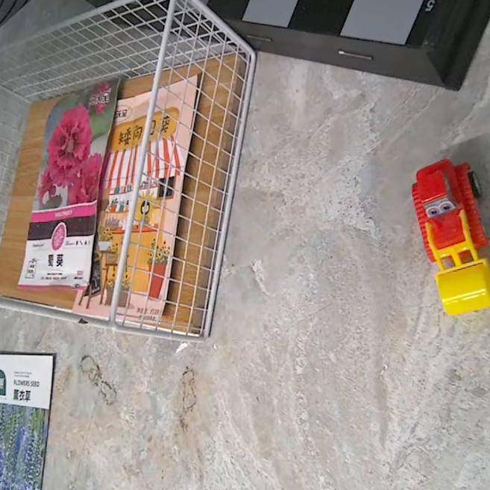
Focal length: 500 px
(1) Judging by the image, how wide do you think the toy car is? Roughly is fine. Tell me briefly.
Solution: roughly 28 millimetres
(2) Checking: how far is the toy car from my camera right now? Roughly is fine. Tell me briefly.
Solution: Approximately 245 millimetres.
